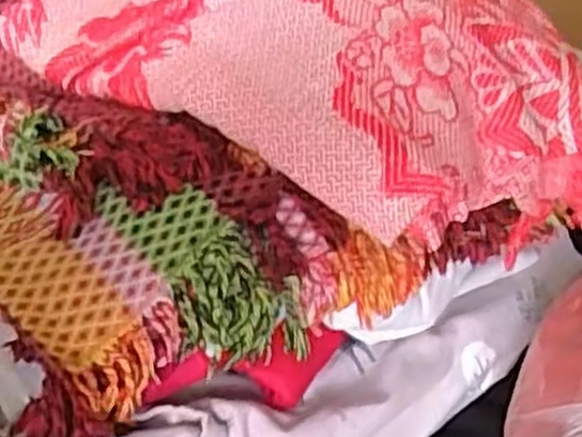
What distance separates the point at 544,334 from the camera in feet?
1.911

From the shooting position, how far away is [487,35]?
23.10 inches

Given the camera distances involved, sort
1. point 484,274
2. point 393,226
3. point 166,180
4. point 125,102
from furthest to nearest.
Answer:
point 484,274 → point 125,102 → point 166,180 → point 393,226

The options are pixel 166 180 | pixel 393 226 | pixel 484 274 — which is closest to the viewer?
pixel 393 226

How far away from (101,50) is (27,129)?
3.00 inches

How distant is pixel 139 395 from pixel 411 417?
20.3cm

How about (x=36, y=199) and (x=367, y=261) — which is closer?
(x=367, y=261)

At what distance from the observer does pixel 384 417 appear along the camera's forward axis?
0.570 meters

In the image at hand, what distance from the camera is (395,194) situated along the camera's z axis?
481 millimetres

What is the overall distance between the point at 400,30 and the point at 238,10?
112 millimetres

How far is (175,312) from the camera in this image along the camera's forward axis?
0.498 m

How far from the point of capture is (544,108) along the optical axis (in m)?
0.609

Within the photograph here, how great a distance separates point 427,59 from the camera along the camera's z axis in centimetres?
53.5

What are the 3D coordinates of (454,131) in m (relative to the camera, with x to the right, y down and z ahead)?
(0.101, -0.053, 0.522)

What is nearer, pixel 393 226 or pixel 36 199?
pixel 393 226

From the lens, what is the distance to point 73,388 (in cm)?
46.8

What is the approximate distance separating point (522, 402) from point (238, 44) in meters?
0.294

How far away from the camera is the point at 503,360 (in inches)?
25.13

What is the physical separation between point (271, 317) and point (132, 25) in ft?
0.781

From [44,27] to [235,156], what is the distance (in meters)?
0.200

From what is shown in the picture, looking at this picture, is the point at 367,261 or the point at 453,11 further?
the point at 453,11

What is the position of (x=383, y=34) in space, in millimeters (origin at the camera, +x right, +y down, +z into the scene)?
(58, -115, 539)

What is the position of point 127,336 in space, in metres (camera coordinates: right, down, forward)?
(-0.097, 0.070, 0.491)
